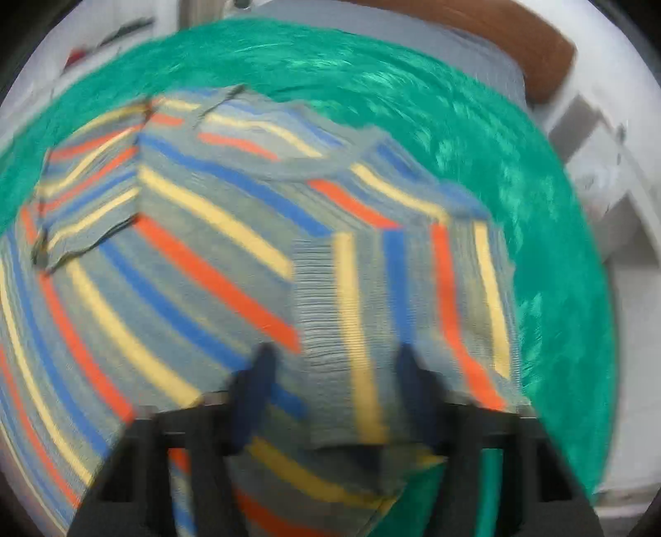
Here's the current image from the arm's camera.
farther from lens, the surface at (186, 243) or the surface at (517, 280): the surface at (517, 280)
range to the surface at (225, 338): 10.0 centimetres
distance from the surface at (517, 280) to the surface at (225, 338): 18.6 centimetres
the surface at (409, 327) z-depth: 11.4 centimetres
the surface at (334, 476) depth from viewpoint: 8.5 centimetres
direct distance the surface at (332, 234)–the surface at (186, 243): 7.8 centimetres
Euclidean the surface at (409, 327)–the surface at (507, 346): 6.2 centimetres
